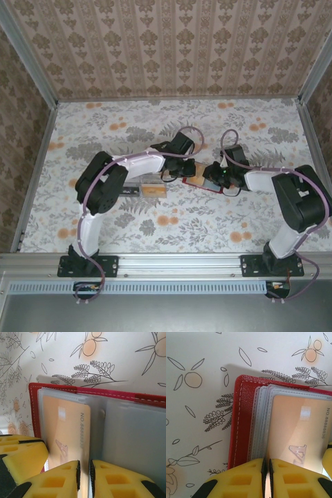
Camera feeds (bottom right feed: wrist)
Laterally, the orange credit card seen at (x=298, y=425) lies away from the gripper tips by 0.9 in to the right.
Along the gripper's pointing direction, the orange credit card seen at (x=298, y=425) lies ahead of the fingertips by 0.6 in.
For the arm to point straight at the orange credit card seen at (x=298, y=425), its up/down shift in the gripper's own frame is 0.9 in up.
